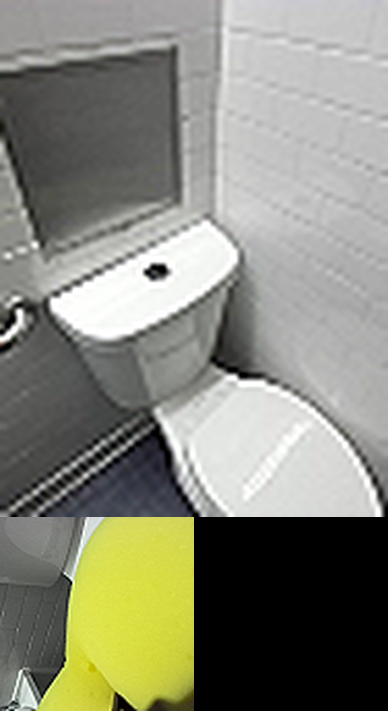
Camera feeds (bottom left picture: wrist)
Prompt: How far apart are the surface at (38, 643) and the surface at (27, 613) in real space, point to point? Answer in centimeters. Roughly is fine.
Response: Looks like 20 centimeters.

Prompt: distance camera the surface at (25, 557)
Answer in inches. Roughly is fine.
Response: Its depth is about 23 inches.

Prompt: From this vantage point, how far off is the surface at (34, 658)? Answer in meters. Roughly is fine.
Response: The depth is 1.01 meters.

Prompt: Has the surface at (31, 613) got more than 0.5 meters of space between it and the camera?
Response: Yes.

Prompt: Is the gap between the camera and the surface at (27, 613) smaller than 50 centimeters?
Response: No.

